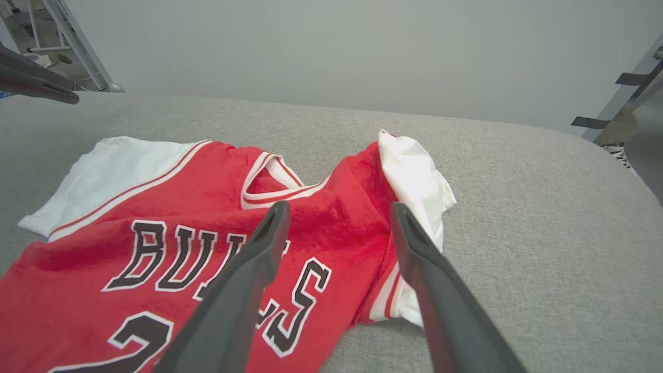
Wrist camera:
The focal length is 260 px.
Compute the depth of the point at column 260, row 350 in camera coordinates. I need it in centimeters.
about 14.2 cm
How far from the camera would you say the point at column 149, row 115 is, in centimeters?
about 34.8 cm
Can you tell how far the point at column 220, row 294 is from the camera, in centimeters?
about 6.6 cm
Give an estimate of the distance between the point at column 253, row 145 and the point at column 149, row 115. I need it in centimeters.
about 17.8 cm
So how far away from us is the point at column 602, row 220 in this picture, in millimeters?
about 229 mm
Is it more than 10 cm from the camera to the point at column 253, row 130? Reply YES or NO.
YES
